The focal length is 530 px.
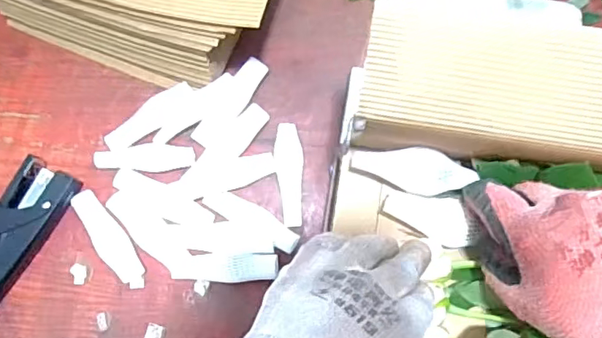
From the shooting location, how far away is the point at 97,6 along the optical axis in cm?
42.7

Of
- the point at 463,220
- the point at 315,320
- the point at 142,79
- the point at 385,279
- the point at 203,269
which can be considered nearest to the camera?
the point at 315,320

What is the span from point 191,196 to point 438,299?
22.8 cm

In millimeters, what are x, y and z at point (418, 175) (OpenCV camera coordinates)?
(81, 5, 369)

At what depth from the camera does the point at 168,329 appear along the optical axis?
44.8 cm

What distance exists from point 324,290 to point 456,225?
0.128 meters

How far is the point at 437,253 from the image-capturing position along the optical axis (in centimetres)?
35.3

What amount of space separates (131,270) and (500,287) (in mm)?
295

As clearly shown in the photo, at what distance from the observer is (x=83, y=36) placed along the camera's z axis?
0.466 metres

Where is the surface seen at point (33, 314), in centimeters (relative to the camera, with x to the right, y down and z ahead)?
(-22.9, 12.4, 44.9)

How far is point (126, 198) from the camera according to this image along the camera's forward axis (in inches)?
18.12

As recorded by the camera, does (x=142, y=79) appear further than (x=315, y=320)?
Yes

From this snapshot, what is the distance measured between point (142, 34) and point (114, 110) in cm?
8.8

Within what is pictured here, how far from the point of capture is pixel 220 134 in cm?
47.2

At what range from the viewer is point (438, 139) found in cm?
33.0

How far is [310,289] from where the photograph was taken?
270 mm

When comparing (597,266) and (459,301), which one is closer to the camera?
(597,266)

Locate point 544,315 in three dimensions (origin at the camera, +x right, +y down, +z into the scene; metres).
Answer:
(0.130, 0.079, 0.286)

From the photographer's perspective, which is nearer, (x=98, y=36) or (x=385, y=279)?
(x=385, y=279)

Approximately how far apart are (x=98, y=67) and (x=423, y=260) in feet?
1.130

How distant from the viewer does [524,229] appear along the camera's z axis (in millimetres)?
282

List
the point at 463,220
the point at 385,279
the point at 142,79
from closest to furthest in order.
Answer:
the point at 385,279
the point at 463,220
the point at 142,79
